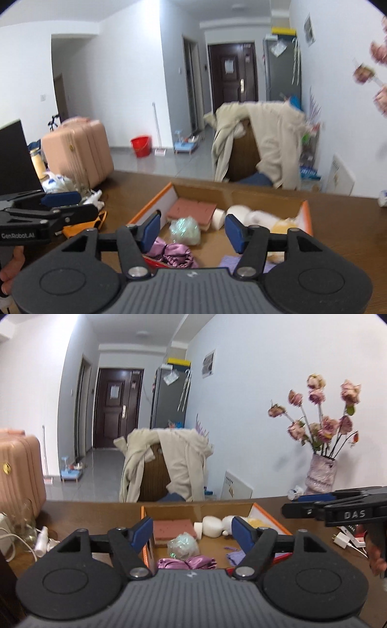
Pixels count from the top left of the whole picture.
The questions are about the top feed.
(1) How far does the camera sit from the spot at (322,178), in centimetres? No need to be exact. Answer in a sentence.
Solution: From where the picture was taken, the spot at (322,178) is about 129 centimetres away.
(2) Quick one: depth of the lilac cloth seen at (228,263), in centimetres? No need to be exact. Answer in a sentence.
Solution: The z-distance from the camera to the lilac cloth seen at (228,263) is 27 centimetres.
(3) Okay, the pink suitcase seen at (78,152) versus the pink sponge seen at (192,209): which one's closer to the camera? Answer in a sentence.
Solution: The nearer to the camera, of the pink suitcase seen at (78,152) and the pink sponge seen at (192,209), is the pink sponge.
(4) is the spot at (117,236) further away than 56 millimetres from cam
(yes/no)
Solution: yes
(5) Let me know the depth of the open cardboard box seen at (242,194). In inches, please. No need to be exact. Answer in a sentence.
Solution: The open cardboard box seen at (242,194) is at a depth of 15 inches.
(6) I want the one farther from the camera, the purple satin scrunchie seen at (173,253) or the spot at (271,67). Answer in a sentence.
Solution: Of the purple satin scrunchie seen at (173,253) and the spot at (271,67), the camera is farther from the spot at (271,67).
